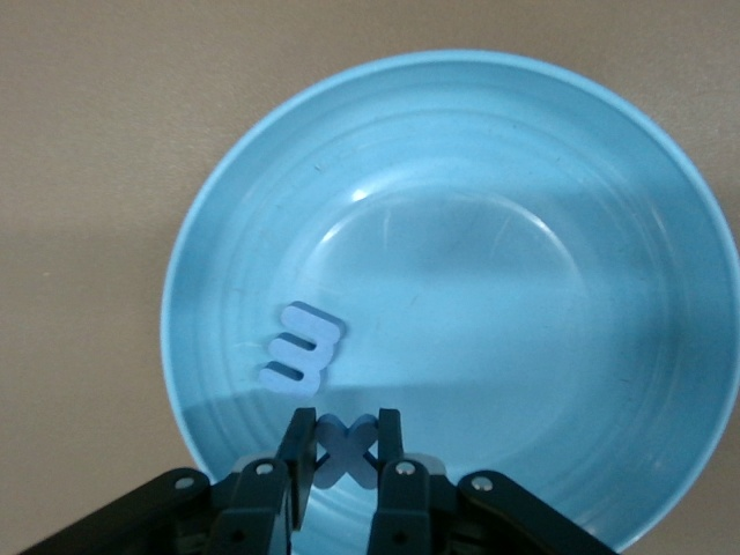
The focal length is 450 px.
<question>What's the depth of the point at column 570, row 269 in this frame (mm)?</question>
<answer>168</answer>
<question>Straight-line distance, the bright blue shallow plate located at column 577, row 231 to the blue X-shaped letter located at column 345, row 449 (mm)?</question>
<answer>114</answer>
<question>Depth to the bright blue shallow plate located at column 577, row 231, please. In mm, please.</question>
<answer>164</answer>
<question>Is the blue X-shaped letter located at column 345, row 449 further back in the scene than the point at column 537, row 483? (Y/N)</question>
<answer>N</answer>
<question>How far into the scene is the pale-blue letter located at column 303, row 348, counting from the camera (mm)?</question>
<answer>171</answer>
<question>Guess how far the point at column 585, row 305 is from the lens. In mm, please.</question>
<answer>170</answer>
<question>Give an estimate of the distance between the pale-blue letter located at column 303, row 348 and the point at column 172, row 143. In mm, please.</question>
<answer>93</answer>
